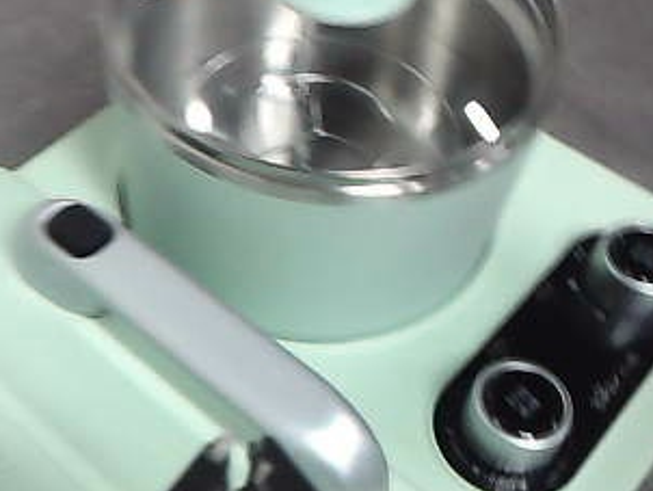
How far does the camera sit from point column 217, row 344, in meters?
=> 0.278m
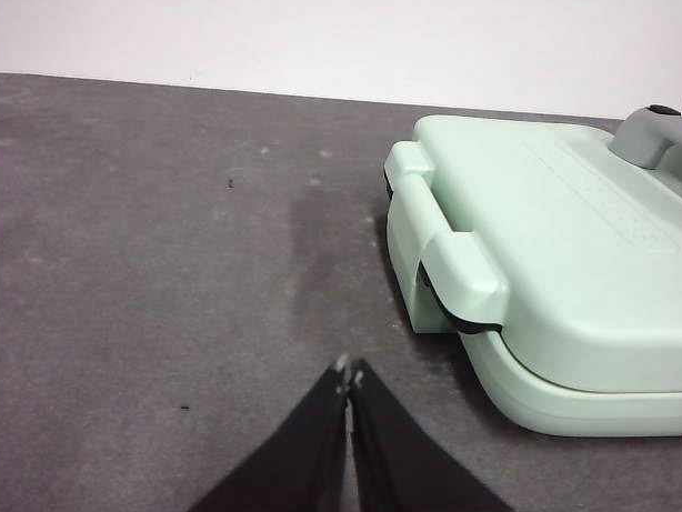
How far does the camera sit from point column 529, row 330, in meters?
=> 0.210m
